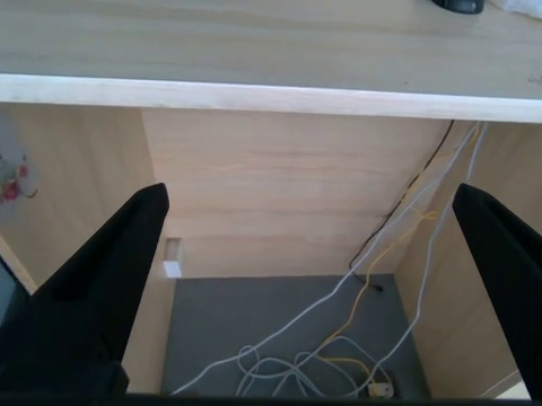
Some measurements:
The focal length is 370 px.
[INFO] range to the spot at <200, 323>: 109.2 cm
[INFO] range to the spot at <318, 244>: 111.8 cm
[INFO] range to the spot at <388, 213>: 103.3 cm
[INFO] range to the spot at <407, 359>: 107.0 cm
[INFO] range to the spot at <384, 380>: 102.6 cm
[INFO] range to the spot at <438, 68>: 26.2 cm
